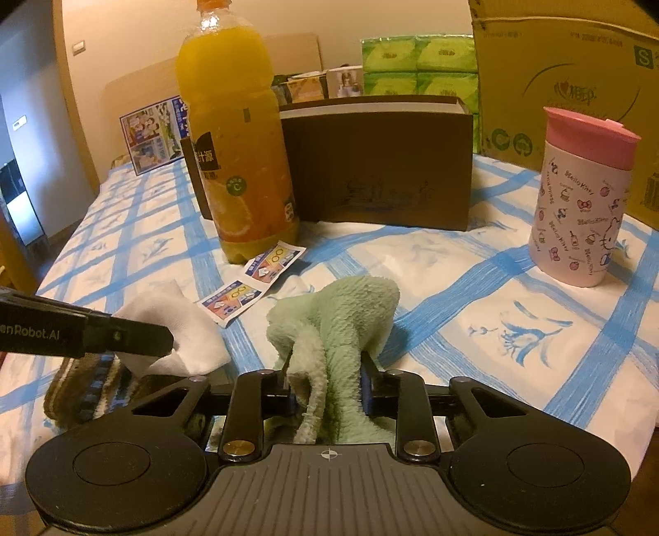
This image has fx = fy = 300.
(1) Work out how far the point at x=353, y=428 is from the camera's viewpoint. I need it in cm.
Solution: Roughly 11cm.
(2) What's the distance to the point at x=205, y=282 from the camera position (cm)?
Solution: Roughly 28cm.
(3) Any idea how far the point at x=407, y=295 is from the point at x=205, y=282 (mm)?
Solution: Roughly 183mm.
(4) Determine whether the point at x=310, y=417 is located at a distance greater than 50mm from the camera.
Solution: Yes.
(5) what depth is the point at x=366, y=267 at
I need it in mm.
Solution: Roughly 253mm.
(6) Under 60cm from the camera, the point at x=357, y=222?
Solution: Yes.
